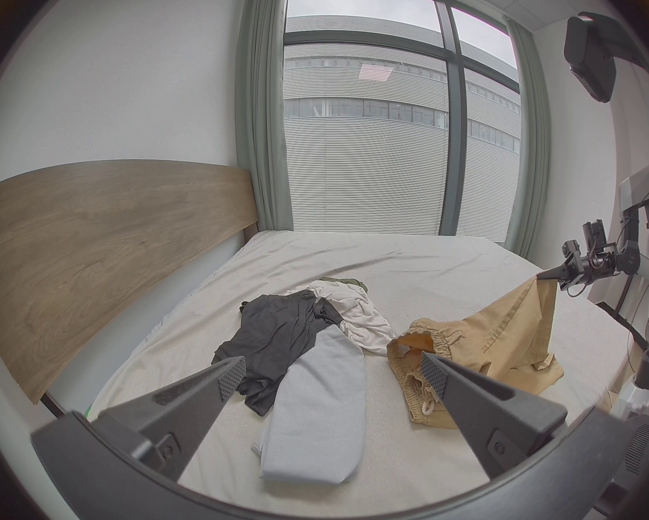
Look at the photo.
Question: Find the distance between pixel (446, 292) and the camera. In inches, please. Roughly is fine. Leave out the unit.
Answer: 24

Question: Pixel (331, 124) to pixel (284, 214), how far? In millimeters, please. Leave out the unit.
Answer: 787

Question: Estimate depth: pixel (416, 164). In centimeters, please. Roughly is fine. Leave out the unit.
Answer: 135

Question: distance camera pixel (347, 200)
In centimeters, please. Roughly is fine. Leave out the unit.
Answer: 147

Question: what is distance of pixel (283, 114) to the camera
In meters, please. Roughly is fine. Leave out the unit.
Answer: 1.09

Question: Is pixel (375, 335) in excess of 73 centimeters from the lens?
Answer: No

